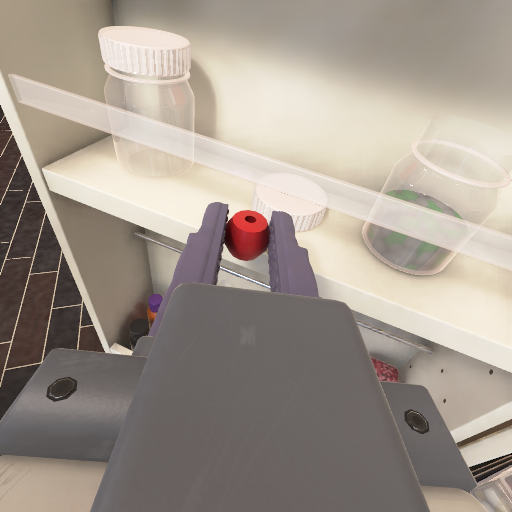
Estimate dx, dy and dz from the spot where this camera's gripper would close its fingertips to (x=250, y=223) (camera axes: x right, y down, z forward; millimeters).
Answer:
(1, 4, -19)

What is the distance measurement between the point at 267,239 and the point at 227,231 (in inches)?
0.81

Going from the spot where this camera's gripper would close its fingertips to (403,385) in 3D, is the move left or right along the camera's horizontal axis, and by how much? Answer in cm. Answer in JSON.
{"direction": "right", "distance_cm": 3.7}

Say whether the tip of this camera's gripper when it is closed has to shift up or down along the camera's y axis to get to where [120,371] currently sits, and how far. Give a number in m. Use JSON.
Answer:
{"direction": "down", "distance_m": 0.042}

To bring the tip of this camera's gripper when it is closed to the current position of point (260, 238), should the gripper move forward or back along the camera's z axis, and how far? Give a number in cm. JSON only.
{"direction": "back", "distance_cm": 2.0}

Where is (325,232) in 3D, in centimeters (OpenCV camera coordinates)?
(5.6, -1.9, 24.1)

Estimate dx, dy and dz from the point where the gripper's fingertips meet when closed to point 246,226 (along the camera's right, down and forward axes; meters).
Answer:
(-0.001, 0.005, -0.021)

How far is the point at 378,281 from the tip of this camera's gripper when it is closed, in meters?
0.106

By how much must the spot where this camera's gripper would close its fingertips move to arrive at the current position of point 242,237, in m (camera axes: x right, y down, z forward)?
(-0.002, 0.011, -0.022)

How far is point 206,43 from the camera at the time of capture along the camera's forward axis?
0.244m

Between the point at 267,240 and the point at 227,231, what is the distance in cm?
2.1

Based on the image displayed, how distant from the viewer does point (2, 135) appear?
111.03 inches

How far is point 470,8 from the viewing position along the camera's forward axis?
7.05 inches

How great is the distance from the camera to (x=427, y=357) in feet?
1.143

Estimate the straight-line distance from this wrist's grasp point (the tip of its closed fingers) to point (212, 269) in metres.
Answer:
0.064

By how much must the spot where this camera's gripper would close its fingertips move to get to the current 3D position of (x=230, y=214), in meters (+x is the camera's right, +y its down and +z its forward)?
(-0.016, -0.013, 0.071)

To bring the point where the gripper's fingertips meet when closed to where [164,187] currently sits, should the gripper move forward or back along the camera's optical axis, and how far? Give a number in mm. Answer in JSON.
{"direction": "forward", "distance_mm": 84}

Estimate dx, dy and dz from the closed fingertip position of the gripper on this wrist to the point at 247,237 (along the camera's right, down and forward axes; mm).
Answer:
(0, 11, -22)

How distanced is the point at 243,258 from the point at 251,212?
0.080ft

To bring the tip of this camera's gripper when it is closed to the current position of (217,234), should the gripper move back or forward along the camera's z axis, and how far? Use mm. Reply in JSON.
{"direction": "back", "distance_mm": 36}
